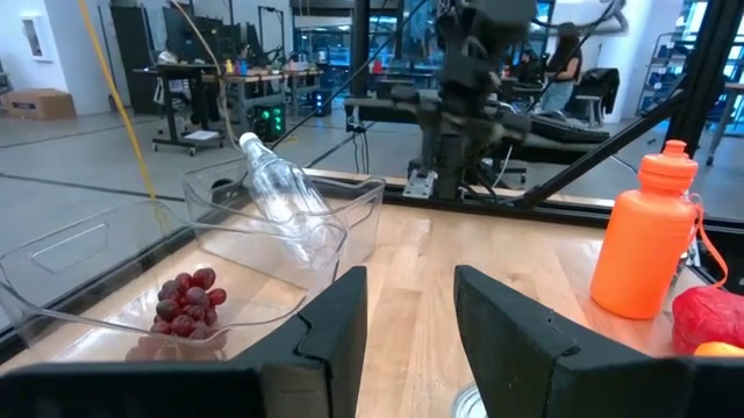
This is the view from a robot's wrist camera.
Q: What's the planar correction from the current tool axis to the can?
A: 2.3 inches right, 6.5 inches down
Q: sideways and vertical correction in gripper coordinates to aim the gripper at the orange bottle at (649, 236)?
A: 10.7 inches right, 3.9 inches down
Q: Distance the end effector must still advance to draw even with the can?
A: Roughly 4.4 inches
